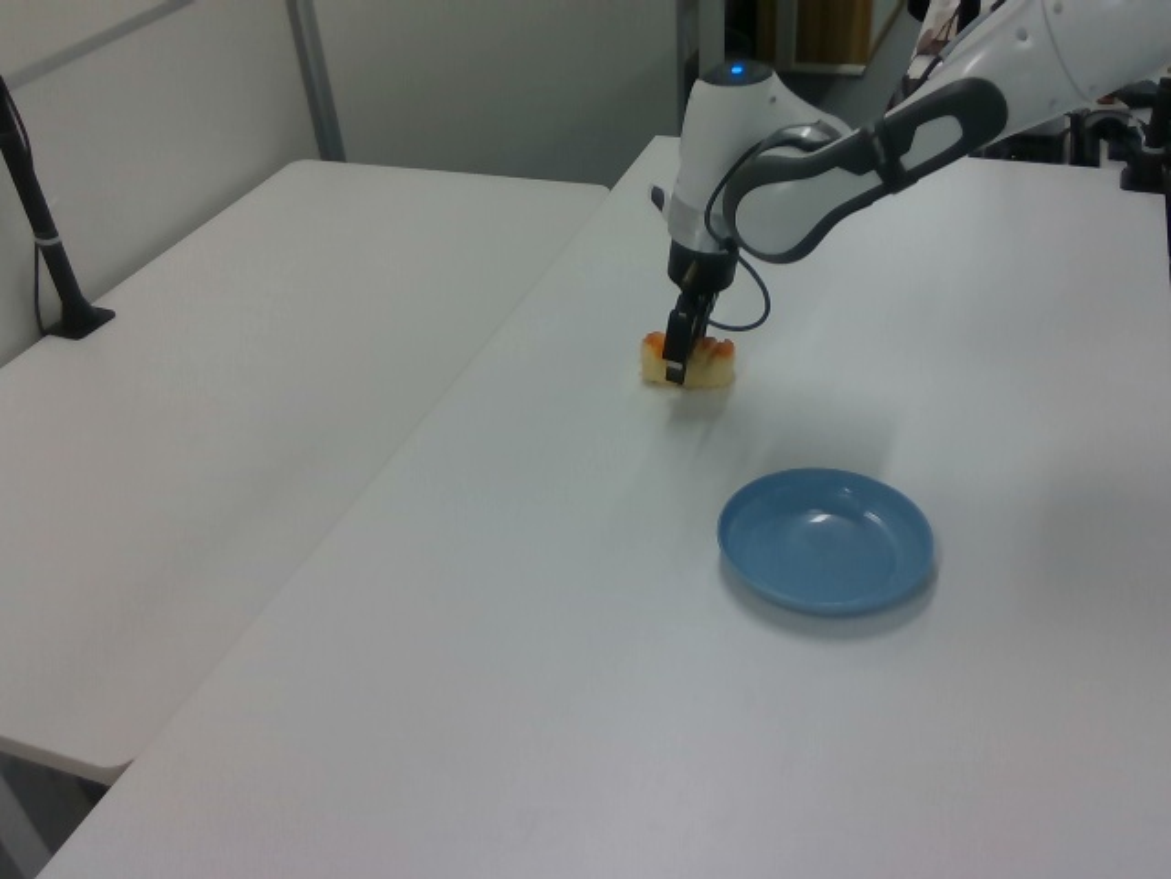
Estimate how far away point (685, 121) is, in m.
1.10
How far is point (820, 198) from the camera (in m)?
0.99
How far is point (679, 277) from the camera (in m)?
1.20
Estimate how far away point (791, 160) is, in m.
1.00
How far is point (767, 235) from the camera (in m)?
1.01
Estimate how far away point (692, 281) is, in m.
1.19
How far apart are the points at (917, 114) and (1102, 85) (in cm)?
14.5
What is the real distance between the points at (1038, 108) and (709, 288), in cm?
38.1
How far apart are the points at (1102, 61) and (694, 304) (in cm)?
46.2
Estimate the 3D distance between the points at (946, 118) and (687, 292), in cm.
35.4
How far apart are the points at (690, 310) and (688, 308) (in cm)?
0.5
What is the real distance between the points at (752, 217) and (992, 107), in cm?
21.8
